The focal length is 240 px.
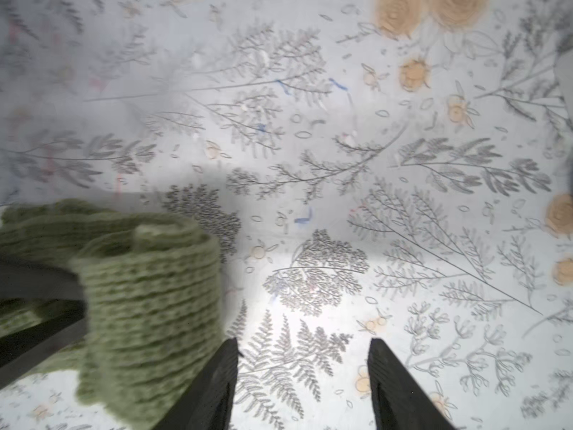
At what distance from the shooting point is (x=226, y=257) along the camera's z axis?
0.582 feet

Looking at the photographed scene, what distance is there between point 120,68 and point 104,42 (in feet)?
0.060

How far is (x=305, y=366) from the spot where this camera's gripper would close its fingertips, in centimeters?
10.2

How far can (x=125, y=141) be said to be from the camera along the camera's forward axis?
0.175m

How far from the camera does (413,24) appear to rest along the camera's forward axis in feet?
0.513

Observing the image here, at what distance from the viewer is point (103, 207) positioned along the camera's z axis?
17.9 cm

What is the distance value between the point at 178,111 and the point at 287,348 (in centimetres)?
17.6

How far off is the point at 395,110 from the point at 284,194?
3.69 inches

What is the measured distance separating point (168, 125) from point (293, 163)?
0.295 feet

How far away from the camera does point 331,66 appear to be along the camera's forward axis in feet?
0.531

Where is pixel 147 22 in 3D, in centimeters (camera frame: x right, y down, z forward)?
(-9.2, -12.0, 16.7)

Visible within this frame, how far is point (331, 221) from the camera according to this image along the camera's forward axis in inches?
6.71

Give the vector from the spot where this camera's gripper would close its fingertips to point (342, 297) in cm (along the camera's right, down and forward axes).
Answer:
(3.4, 0.6, 7.9)

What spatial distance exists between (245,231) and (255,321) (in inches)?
2.47

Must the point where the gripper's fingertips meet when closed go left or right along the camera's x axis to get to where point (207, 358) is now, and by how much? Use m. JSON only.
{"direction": "left", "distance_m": 0.044}

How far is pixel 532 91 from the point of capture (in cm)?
15.4

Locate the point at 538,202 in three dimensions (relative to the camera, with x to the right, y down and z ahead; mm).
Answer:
(181, -8, 160)

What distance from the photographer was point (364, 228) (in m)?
0.169

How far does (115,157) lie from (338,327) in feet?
0.641

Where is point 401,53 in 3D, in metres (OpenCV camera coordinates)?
(0.078, -0.102, 0.158)

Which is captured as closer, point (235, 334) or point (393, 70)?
point (393, 70)

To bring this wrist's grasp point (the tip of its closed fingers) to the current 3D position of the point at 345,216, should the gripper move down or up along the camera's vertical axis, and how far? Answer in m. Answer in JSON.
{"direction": "up", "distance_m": 0.050}

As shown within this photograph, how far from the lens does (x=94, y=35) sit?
17.0 centimetres
